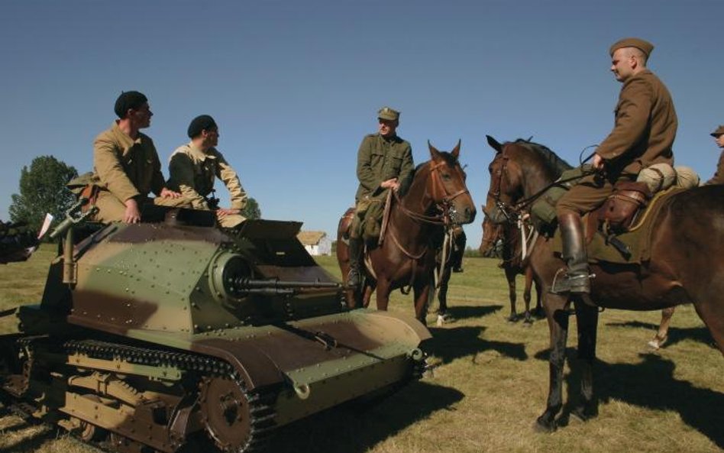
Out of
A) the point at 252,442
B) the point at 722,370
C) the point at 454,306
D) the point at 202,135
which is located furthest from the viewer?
the point at 454,306

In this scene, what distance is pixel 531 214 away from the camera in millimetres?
6629

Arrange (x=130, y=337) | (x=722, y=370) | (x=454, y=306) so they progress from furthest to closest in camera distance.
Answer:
(x=454, y=306) > (x=722, y=370) > (x=130, y=337)

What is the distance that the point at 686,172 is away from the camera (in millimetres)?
5977

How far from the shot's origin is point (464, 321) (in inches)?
537

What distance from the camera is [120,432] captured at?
5020 millimetres

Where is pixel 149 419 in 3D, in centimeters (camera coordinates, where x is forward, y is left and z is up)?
(479, 177, -161)

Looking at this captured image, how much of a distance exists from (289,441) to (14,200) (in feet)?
266

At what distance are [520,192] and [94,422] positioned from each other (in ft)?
17.7

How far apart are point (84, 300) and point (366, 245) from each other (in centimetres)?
458

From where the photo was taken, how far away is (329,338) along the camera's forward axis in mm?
5309

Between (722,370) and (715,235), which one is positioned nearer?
(715,235)

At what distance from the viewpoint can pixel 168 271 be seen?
16.7 ft

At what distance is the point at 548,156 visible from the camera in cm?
718

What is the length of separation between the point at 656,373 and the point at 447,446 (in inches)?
189

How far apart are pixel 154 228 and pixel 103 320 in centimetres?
96

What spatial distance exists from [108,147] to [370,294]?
5.28 meters

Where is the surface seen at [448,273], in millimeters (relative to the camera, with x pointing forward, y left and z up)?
(14172, -2134, -1166)

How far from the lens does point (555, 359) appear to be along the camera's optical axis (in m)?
6.32

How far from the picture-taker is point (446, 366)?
8.82 metres

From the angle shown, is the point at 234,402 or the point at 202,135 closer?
the point at 234,402

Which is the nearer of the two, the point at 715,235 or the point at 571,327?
the point at 715,235

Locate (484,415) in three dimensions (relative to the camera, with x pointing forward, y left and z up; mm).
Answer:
(6711, -1429, -2199)
